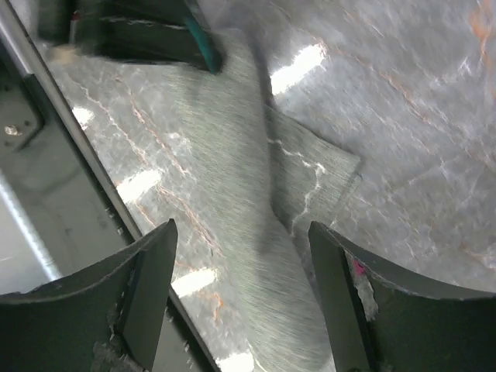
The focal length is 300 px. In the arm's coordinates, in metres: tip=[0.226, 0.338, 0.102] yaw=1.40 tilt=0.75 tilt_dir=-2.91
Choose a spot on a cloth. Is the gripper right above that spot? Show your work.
Cloth: at (266, 185)
Going straight down, the gripper lands at: (284, 193)
Error right in the picture ≈ -0.008 m
Error up in the picture ≈ 0.010 m
Picture right, in the arm's axes = (cos(yaw), sin(yaw)) = (cos(1.40), sin(1.40)) = (0.170, 0.985)
Picture up, in the arm's axes = (-sin(yaw), cos(yaw)) = (-0.985, 0.170)
Move = error right × picture right + error up × picture up = -0.008 × (0.170, 0.985) + 0.010 × (-0.985, 0.170) = (-0.011, -0.006) m
Target = tip + move = (0.226, 0.338) + (-0.011, -0.006) = (0.215, 0.332) m
Distance to move = √((-0.011)² + (-0.006)²) = 0.013 m
Lined up (within 0.02 m)? 0.013 < 0.02, so yes
